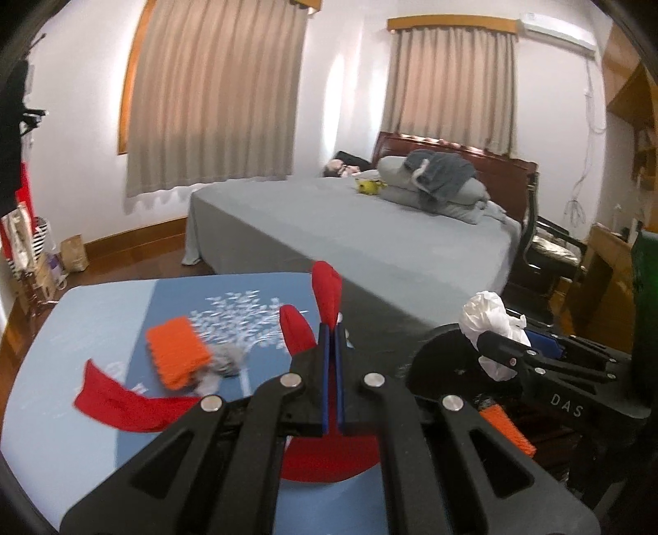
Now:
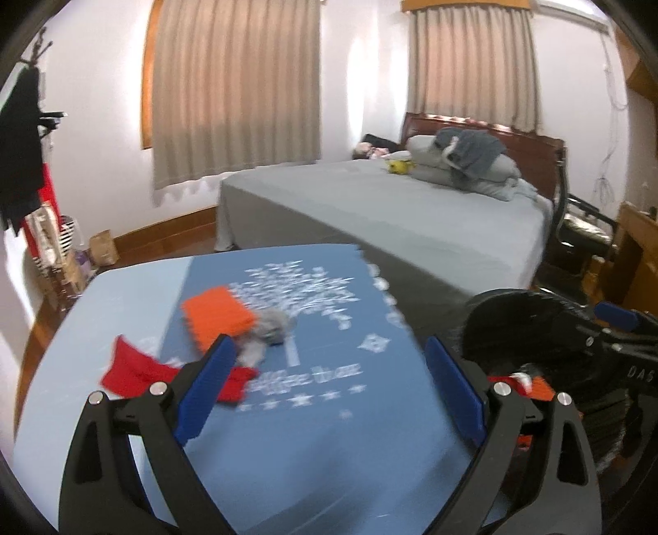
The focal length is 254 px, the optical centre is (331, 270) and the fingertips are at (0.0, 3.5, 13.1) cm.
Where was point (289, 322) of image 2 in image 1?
[243, 357]
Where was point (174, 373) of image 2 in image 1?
[138, 399]
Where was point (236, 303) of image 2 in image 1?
[195, 336]
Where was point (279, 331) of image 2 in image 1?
[233, 365]
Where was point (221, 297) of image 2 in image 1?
[182, 328]
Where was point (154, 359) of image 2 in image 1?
[121, 385]
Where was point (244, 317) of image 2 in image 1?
[201, 354]
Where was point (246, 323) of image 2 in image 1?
[203, 359]
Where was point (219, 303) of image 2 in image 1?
[179, 336]
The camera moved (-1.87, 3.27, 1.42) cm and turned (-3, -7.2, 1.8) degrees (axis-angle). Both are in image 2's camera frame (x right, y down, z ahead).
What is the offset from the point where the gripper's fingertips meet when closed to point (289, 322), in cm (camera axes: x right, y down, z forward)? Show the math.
Same point in image 1: (243, 357)
Lens distortion: too large to triangulate
Depth ≈ 27.2 cm
Right of the camera ≈ -4.7 cm
Down from the camera ≈ 5.8 cm
Offset = (right, down, depth) − fingertips = (-4.7, 5.8, 27.2) − (0.0, 3.5, 13.1) = (-4.7, 2.3, 14.1) cm
Between the fingers? no
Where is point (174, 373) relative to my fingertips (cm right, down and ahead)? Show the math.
Same point in image 1: (138, 399)
Lens distortion: too large to triangulate
Depth ≈ 20.8 cm
Right of the camera ≈ -16.2 cm
Down from the camera ≈ 10.6 cm
Offset = (right, down, depth) − fingertips = (-16.2, 10.6, 20.8) − (0.0, 3.5, 13.1) = (-16.2, 7.1, 7.7) cm
Between the fingers? no
